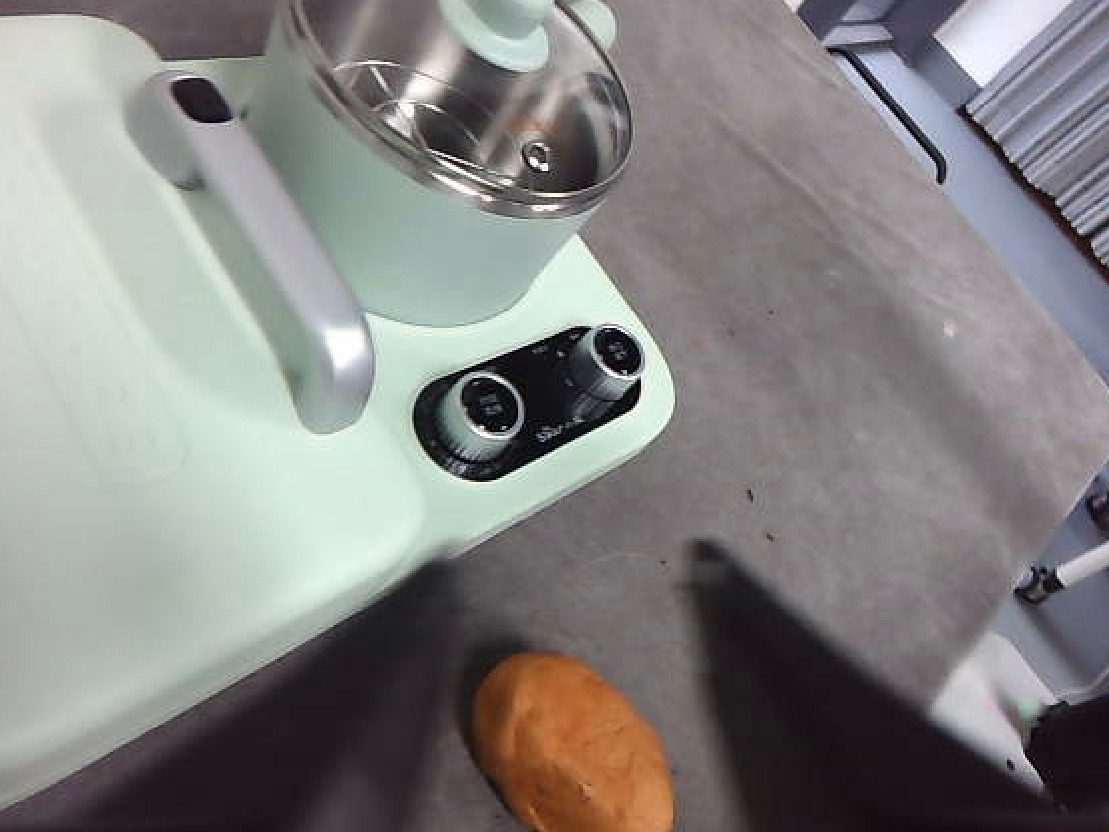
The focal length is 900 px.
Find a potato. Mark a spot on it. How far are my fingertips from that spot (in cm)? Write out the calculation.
Where the fingertips would meet: at (581, 572), depth ≈ 12.3 cm
Potato: at (574, 745), depth ≈ 34.5 cm
Forward = object depth − fingertip depth = 34.5 − 12.3 = 22.2 cm
Right of the fingertips ≈ -0.1 cm
Down from the fingertips ≈ 11.9 cm
Total distance = √(forward² + right² + down²) = √(22.2² + (-0.1)² + 11.9²) = 25.2 cm
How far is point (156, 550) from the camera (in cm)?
26.9
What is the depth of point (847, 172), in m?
0.83
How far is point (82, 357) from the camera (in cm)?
28.8
